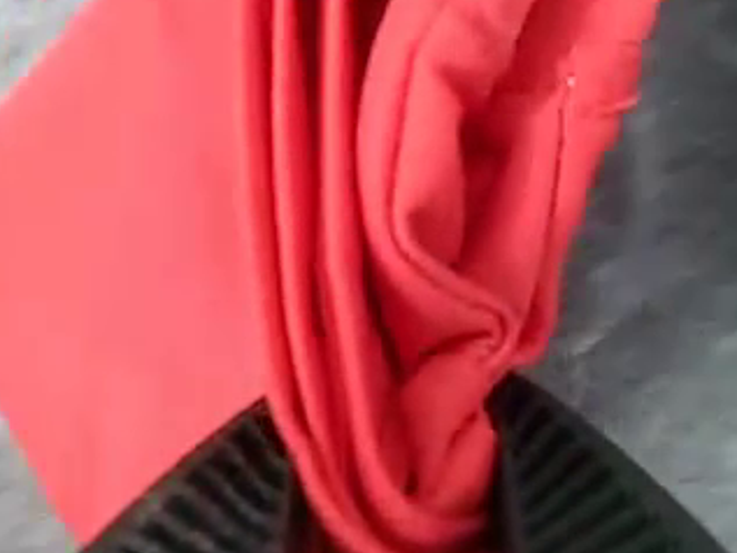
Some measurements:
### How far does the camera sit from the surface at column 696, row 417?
Approximately 205 mm.

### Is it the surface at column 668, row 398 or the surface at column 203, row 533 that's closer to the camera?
That's the surface at column 203, row 533.

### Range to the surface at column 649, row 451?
Depth: 208 mm.

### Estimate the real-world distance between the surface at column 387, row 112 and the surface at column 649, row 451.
About 124 mm, straight-line.

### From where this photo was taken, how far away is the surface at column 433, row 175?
Estimated at 112 mm.

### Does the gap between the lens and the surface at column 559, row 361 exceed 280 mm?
no

